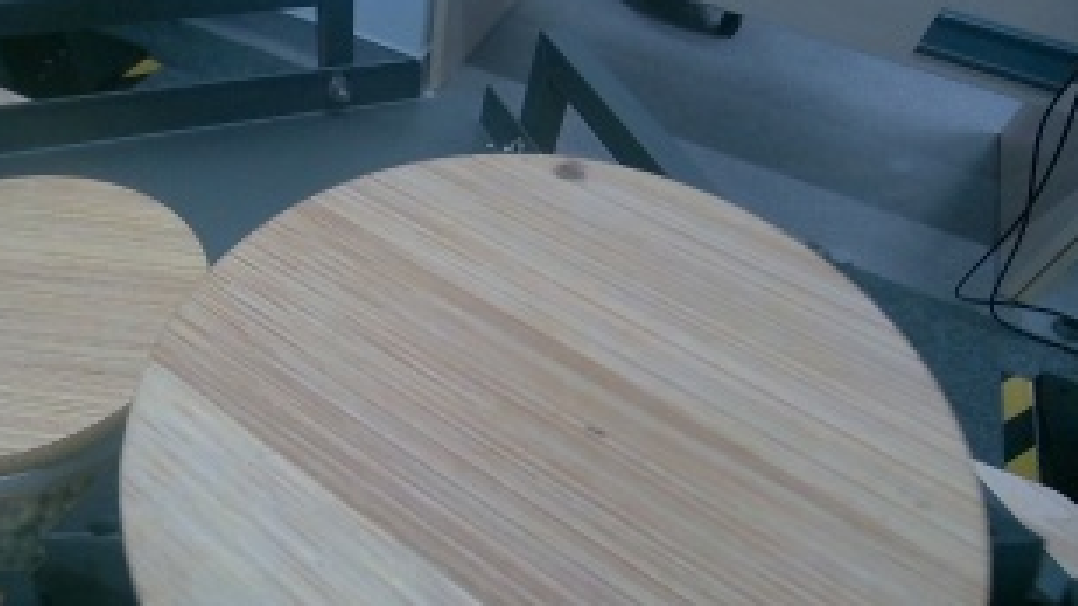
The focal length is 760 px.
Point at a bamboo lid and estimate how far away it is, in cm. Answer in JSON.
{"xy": [554, 485], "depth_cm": 6.9}
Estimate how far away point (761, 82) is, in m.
1.746
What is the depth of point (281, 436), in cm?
7.2
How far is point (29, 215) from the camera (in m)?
0.139
